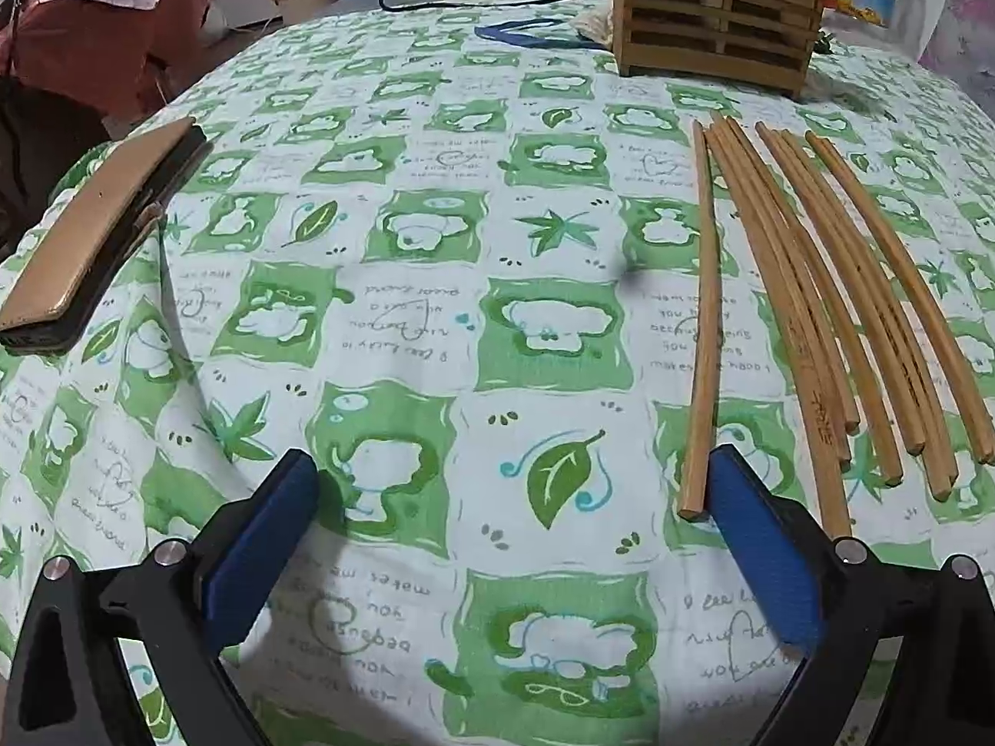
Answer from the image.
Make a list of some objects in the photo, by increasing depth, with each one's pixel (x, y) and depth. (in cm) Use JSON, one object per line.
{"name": "wooden chopstick", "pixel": [691, 504], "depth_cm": 10.2}
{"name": "wooden chopstick", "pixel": [888, 462], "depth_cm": 10.4}
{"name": "wooden chopstick", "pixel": [811, 319], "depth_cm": 14.0}
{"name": "wooden chopstick", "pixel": [828, 313], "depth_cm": 14.6}
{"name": "wooden chopstick", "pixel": [761, 230], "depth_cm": 17.1}
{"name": "blue strap", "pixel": [503, 32], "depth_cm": 32.0}

